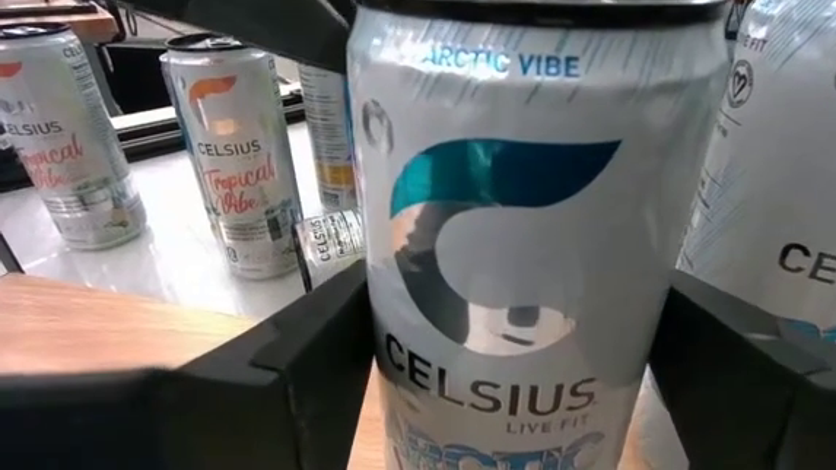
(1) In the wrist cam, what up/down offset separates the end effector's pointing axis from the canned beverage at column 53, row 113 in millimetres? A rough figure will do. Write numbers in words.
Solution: four millimetres up
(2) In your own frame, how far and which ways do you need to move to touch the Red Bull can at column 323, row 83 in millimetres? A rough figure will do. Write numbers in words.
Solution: one hundred fourteen millimetres left; eighteen millimetres up; two hundred fifty-four millimetres forward
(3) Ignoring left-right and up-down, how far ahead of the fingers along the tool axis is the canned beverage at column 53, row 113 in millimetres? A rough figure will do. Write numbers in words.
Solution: two hundred nine millimetres
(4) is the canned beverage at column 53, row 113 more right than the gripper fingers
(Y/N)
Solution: N
